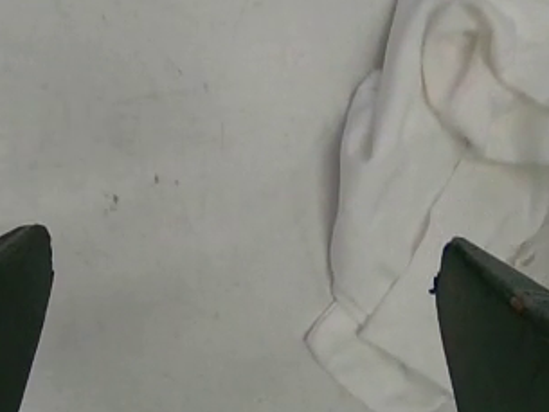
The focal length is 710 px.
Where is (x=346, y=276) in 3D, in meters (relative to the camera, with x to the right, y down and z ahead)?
(0.041, 0.040, 0.410)

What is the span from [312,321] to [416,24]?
0.19 m

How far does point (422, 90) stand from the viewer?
1.381 feet

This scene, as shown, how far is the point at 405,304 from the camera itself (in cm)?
41.4

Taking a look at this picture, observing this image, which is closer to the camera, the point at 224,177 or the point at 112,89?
the point at 112,89

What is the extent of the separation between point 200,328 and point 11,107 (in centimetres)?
14.7

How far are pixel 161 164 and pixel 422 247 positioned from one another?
6.27 inches

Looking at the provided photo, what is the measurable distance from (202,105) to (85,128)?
65 mm

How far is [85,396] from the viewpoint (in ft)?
1.14

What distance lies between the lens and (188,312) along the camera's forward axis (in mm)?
373

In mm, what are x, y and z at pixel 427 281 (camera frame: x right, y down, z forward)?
(89, 43, 415)

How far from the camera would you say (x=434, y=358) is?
0.43 m

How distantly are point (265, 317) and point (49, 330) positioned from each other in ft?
0.39

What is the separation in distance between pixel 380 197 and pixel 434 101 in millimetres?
68

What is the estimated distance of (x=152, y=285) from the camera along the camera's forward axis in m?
0.36

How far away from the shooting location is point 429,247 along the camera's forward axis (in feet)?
1.37

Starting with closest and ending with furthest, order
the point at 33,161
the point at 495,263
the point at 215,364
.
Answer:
the point at 495,263 → the point at 33,161 → the point at 215,364

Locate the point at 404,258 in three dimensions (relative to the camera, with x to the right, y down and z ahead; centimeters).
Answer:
(7.4, 3.0, 40.9)

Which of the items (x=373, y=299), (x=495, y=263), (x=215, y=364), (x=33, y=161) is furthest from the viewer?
(x=373, y=299)

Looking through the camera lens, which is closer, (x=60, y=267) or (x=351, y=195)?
(x=60, y=267)

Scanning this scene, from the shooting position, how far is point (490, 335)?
114mm

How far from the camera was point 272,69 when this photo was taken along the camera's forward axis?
1.304ft

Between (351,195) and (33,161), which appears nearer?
(33,161)
